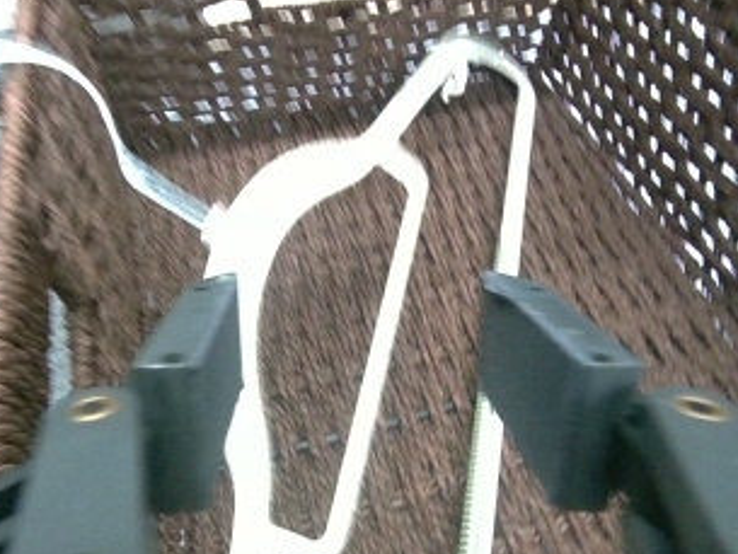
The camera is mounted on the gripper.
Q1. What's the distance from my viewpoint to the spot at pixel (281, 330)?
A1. Somewhere near 23.0 centimetres.

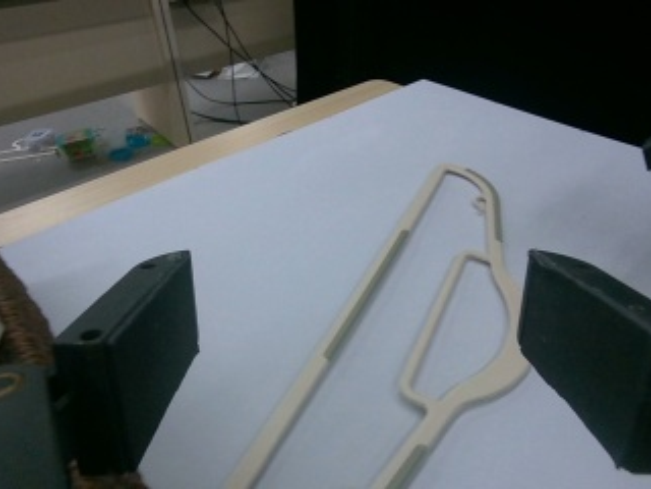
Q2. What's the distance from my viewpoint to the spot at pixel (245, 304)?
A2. Somewhere near 33.6 centimetres.

